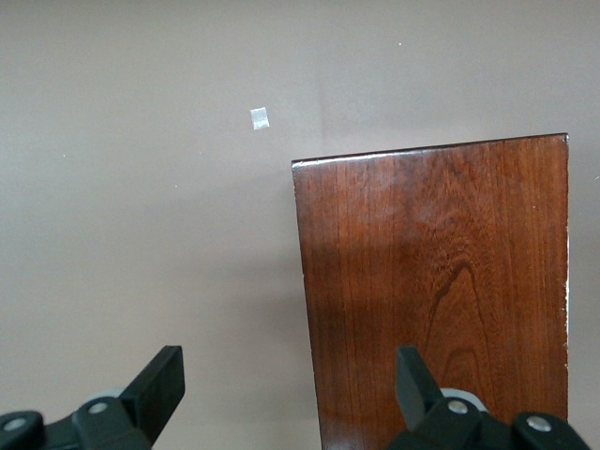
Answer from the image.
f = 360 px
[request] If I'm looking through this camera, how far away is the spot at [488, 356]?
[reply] 0.363 m
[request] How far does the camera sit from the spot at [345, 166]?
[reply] 0.342 m
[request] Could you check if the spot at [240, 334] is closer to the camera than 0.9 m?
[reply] Yes
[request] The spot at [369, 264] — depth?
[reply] 0.355 m
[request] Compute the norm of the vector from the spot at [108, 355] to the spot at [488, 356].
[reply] 0.578 m
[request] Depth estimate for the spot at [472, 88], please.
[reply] 0.523 m
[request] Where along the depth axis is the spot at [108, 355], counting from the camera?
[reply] 0.609 m
